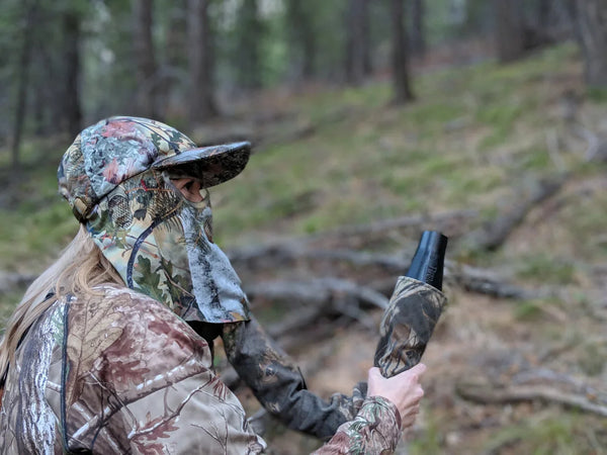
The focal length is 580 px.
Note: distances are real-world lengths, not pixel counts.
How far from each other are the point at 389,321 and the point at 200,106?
1372cm

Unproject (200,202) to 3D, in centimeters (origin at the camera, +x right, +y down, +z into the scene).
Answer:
(-35, -9, 200)

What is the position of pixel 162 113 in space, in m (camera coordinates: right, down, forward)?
(-3.32, -2.67, 13.71)

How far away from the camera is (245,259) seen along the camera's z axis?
256 inches

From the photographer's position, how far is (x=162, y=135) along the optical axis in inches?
74.7

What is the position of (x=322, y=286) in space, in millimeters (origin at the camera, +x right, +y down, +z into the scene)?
(185, 586, 5777)

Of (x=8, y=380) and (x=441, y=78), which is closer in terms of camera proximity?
(x=8, y=380)

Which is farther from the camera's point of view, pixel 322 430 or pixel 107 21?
pixel 107 21

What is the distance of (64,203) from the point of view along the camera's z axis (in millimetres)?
3855

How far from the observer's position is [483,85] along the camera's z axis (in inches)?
544

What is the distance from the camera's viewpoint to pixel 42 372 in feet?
5.11

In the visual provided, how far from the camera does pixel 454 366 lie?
472cm

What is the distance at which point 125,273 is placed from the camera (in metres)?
1.74

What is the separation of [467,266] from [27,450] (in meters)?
4.86

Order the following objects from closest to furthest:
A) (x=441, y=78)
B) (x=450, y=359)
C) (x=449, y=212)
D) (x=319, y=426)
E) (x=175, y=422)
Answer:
(x=175, y=422)
(x=319, y=426)
(x=450, y=359)
(x=449, y=212)
(x=441, y=78)

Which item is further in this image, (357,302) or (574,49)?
(574,49)

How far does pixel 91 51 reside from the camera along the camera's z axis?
58.6 ft

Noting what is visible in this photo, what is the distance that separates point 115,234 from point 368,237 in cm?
560

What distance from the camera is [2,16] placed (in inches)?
411

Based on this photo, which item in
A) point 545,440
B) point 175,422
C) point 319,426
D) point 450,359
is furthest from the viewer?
point 450,359

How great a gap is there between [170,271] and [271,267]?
4896mm

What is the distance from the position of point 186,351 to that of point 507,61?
52.3 feet

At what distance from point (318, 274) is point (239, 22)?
22.8 meters
